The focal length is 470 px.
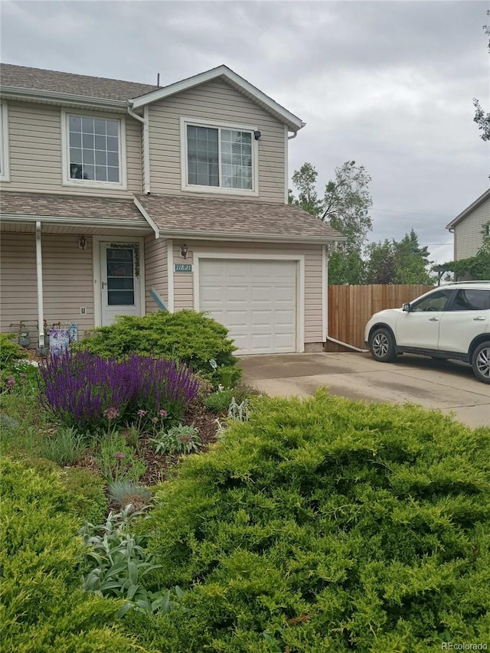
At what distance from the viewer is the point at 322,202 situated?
31.4 metres

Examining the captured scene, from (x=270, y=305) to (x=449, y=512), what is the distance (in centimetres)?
956

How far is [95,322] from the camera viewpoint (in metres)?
11.4

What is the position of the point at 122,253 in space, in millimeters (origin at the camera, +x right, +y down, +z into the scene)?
(-3039, -1818, 11719)

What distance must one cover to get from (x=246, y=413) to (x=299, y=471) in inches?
106

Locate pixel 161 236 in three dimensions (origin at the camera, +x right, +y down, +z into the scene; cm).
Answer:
(-174, -187, 983)

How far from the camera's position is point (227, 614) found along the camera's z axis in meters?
1.70

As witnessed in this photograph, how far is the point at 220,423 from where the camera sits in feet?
14.6

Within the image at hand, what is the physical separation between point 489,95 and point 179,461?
2024 centimetres

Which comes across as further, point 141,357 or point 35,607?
point 141,357

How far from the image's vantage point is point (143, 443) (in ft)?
13.8

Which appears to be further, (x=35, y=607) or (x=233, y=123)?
(x=233, y=123)

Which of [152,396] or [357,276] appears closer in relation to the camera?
[152,396]

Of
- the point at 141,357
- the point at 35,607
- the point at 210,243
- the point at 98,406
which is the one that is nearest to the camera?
the point at 35,607

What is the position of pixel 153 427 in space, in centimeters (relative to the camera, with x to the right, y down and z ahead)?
(-85, 93, 438)

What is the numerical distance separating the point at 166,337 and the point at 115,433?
8.27 feet

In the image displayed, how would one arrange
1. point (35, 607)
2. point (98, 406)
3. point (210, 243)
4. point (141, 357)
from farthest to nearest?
point (210, 243) → point (141, 357) → point (98, 406) → point (35, 607)

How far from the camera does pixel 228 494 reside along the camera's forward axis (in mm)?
2119

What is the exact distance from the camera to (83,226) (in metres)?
10.1

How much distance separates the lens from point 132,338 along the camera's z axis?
642 cm

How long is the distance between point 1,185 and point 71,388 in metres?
8.39

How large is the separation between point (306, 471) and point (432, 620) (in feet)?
2.35

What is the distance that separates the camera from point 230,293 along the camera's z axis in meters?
11.0
